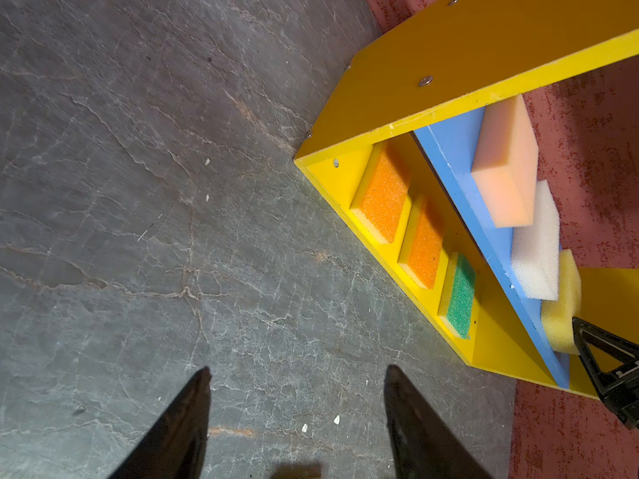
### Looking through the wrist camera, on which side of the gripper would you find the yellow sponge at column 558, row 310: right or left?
Right

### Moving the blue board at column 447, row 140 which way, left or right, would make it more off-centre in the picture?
Right

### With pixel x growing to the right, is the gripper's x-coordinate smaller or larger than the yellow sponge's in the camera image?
Smaller

